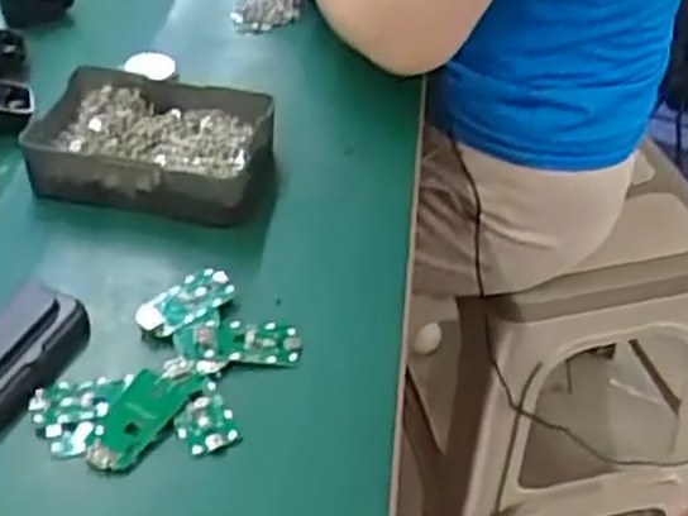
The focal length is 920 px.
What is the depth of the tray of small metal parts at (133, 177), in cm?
68.4
